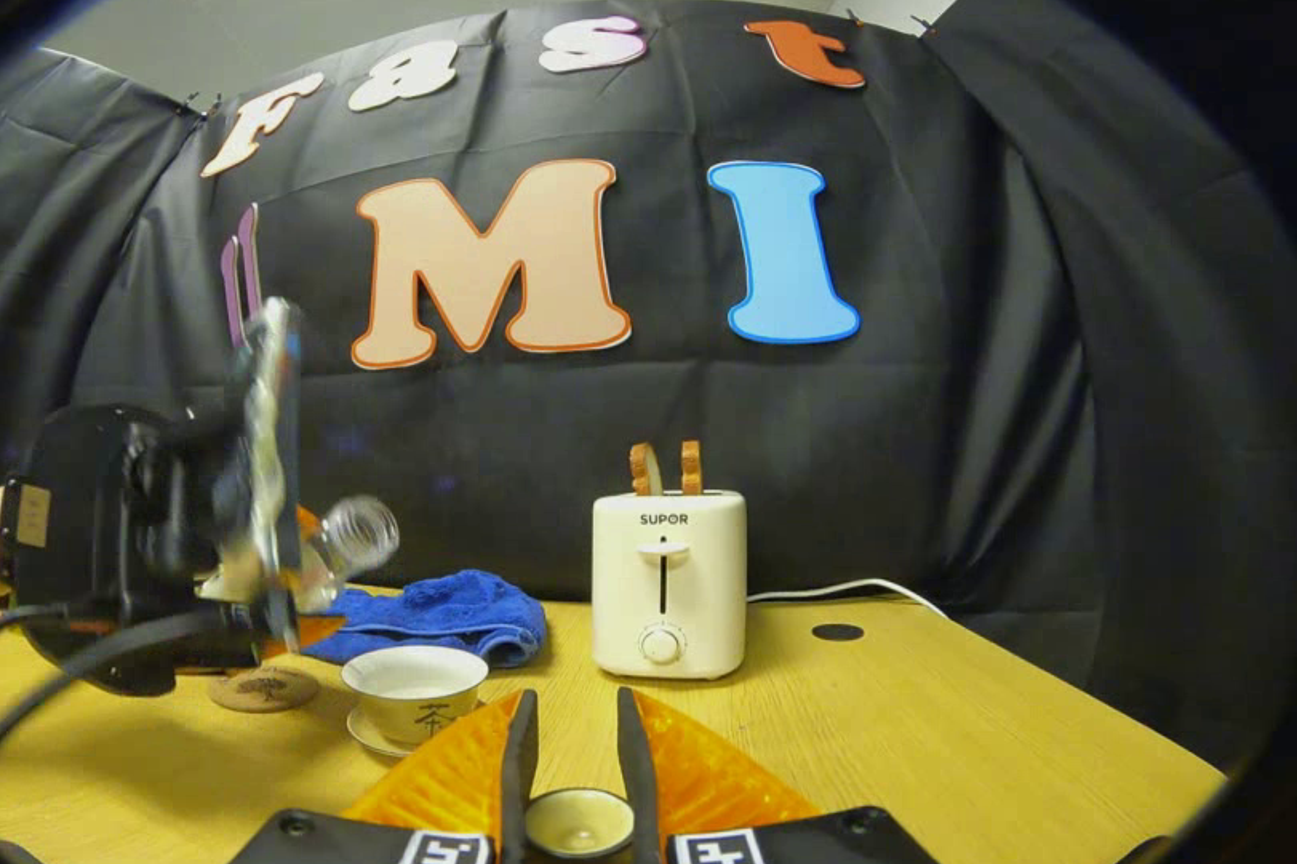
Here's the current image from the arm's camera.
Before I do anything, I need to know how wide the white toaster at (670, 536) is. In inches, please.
About 4.9 in

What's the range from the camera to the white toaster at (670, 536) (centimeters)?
About 38.0 cm

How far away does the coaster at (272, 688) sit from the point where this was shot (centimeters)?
About 32.2 cm

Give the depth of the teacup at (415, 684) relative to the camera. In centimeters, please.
About 29.2 cm

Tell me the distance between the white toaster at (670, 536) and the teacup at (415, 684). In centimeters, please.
About 22.1 cm

